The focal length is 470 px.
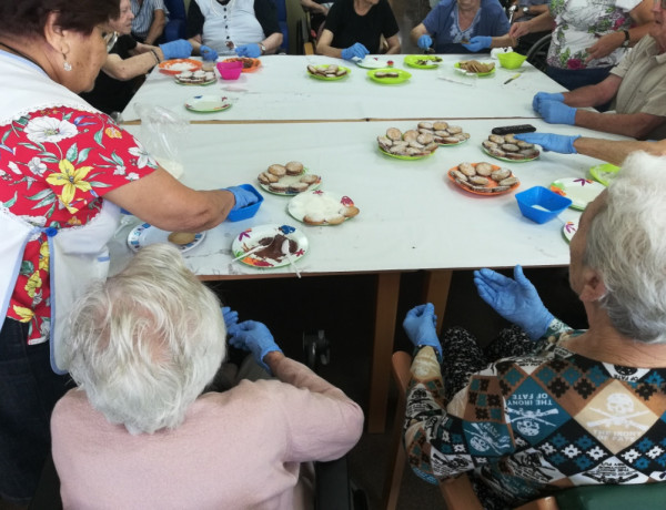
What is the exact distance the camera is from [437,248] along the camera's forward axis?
1.35 m

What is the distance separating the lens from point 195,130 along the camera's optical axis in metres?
1.99

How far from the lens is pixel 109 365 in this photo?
0.71 meters

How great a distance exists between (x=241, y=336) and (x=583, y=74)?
254cm

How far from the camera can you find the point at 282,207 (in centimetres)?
153

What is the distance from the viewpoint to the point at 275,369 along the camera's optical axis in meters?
1.15

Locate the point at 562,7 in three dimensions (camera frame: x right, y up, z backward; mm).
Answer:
(1268, 1373, -2580)

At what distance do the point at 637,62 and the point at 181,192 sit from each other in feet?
7.12

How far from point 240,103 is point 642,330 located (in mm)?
1978

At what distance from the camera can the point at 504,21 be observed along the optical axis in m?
3.17

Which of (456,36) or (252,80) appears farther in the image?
(456,36)

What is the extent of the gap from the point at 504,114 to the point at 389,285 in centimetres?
125

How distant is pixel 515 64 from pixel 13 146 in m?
2.61

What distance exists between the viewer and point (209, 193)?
127 cm

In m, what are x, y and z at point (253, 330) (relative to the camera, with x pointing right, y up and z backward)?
(-0.21, -0.20, -1.25)

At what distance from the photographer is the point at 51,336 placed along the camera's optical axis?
3.60 feet

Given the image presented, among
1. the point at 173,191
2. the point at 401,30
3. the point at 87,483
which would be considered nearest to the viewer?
the point at 87,483

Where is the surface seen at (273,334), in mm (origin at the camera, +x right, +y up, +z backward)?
(-266, -356, -2090)

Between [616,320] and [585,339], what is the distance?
9cm

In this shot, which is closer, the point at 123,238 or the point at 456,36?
the point at 123,238

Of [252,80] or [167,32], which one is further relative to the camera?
[167,32]

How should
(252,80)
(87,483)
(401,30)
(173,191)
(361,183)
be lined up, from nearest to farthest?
(87,483)
(173,191)
(361,183)
(252,80)
(401,30)

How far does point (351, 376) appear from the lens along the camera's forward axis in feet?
6.32
